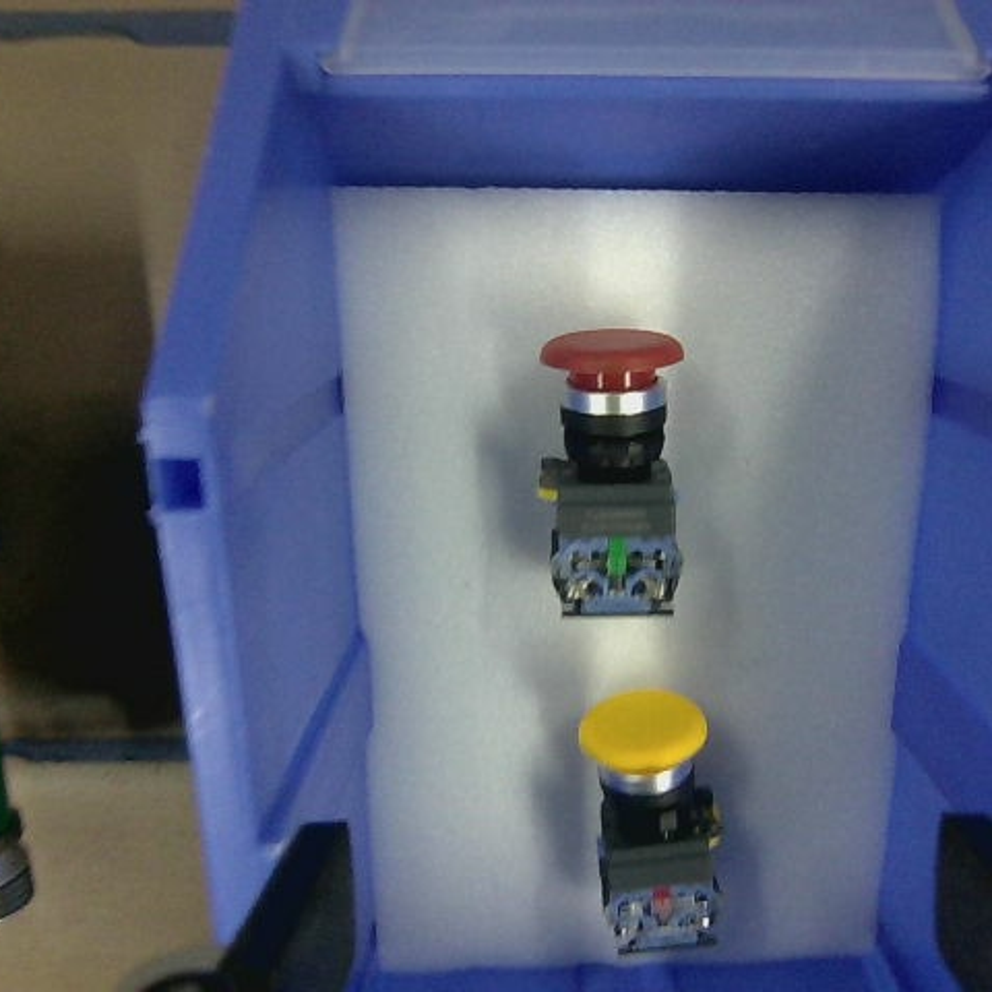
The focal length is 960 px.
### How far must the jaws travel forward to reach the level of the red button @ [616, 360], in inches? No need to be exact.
4in

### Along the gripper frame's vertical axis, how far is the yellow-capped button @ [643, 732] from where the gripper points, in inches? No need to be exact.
1in down

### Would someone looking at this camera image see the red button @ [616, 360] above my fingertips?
Yes

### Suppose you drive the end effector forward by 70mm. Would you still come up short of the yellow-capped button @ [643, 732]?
Yes

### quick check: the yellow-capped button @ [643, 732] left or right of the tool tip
Right

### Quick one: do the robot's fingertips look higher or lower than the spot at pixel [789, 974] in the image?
Higher

